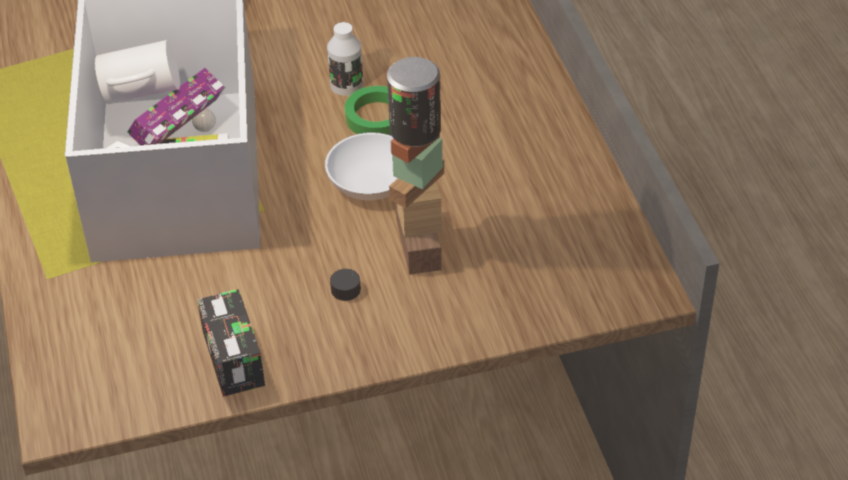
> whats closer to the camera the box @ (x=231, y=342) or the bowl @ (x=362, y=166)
the box
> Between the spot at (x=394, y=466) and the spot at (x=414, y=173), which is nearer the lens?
the spot at (x=414, y=173)
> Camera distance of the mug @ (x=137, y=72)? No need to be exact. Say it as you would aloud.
two hundred fifty-four centimetres
